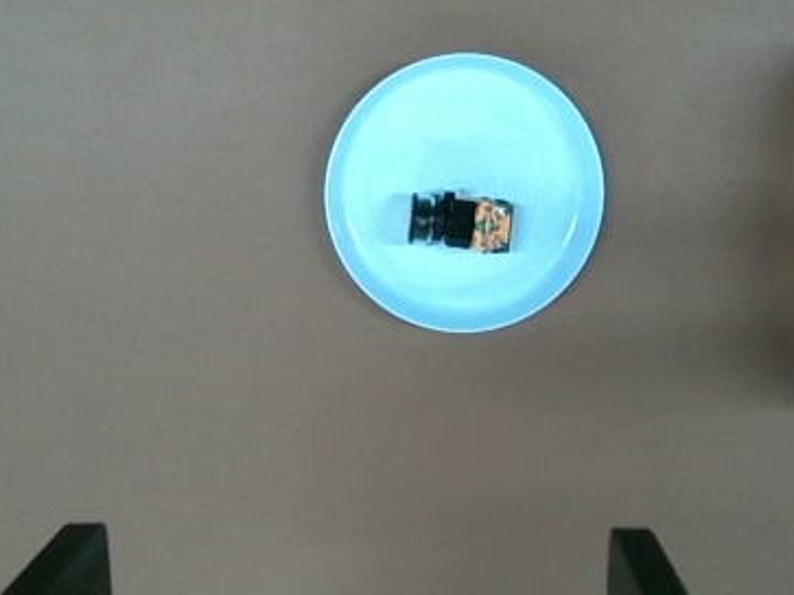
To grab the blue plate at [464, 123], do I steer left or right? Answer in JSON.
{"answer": "right"}
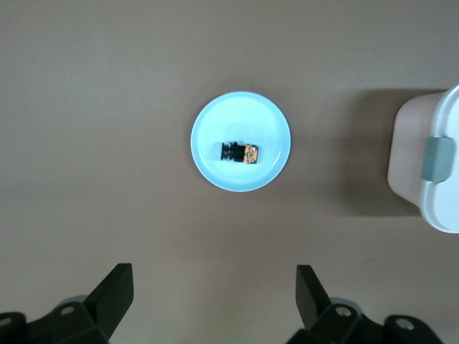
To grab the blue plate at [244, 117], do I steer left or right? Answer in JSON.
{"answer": "right"}
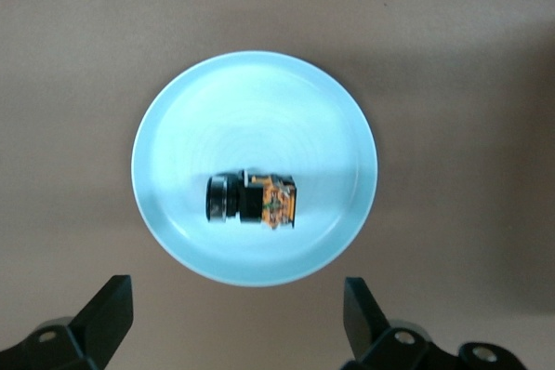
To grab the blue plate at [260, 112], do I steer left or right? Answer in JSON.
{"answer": "right"}
